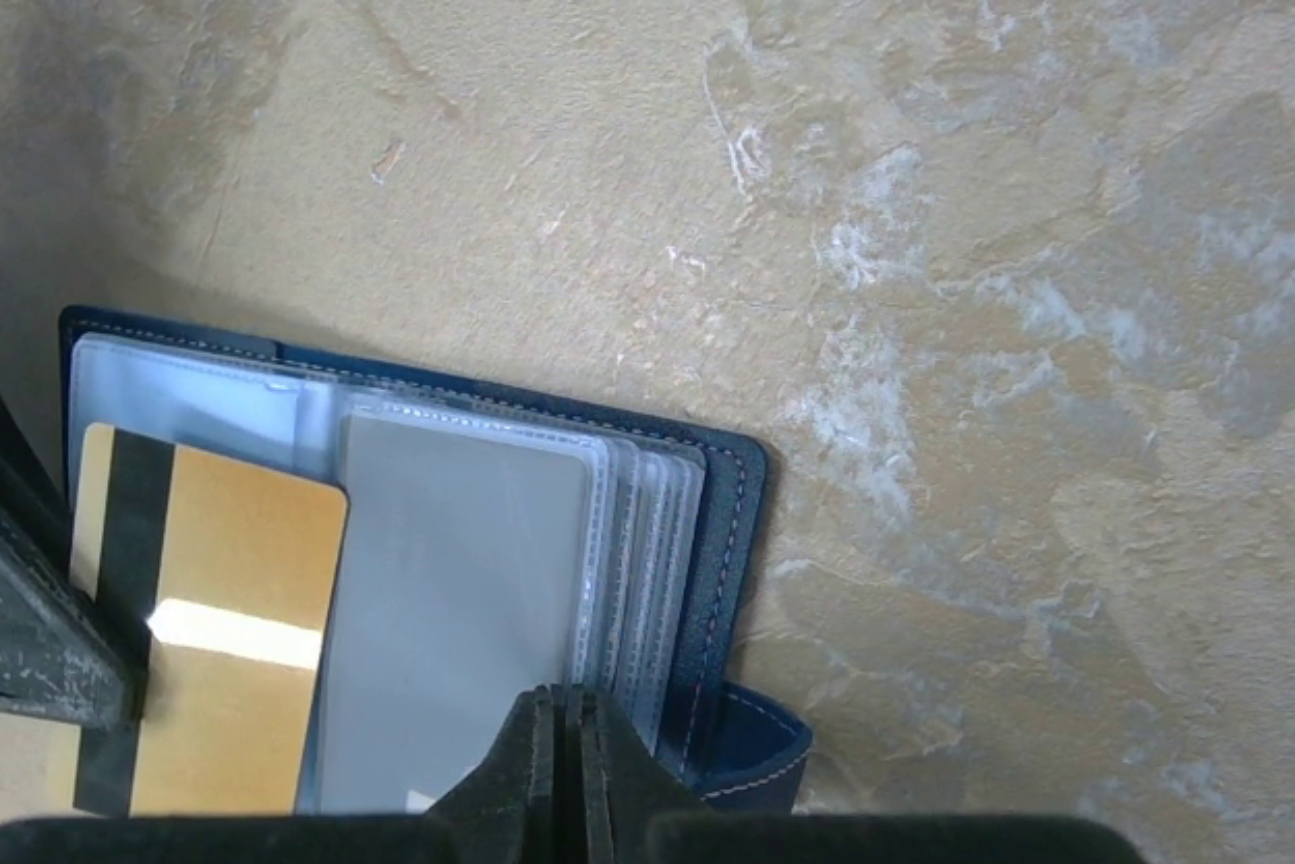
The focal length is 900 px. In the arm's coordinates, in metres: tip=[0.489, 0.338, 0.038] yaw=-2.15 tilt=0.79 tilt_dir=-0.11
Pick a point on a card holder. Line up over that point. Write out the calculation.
Card holder: at (732, 562)
Going straight down, the gripper lands at: (584, 661)
Offset right in the image ~ 0.023 m
Offset up in the image ~ 0.016 m
Image right, in the arm's axes = (cos(yaw), sin(yaw)) = (cos(-2.15), sin(-2.15)) = (-0.547, -0.837)
Image up, in the arm's axes = (-sin(yaw), cos(yaw)) = (0.837, -0.547)
Move = offset right * image right + offset up * image up = 0.023 * (-0.547, -0.837) + 0.016 * (0.837, -0.547) = (0.001, -0.028) m
Goal = tip + move = (0.489, 0.338) + (0.001, -0.028) = (0.490, 0.310) m
Length of the move = sqrt(0.001**2 + (-0.028)**2) = 0.028 m
Lined up before the move (within 0.02 m)? 0.028 >= 0.02, so no
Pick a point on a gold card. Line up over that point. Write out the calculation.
Gold card: at (233, 599)
Going straight down, the gripper lands at: (584, 661)
Offset right in the image ~ -0.073 m
Offset up in the image ~ 0.005 m
Image right, in the arm's axes = (cos(yaw), sin(yaw)) = (cos(-2.15), sin(-2.15)) = (-0.547, -0.837)
Image up, in the arm's axes = (-sin(yaw), cos(yaw)) = (0.837, -0.547)
Move = offset right * image right + offset up * image up = -0.073 * (-0.547, -0.837) + 0.005 * (0.837, -0.547) = (0.044, 0.058) m
Goal = tip + move = (0.489, 0.338) + (0.044, 0.058) = (0.533, 0.396) m
Length of the move = sqrt(0.044**2 + 0.058**2) = 0.073 m
Lined up before the move (within 0.02 m)? 0.073 >= 0.02, so no
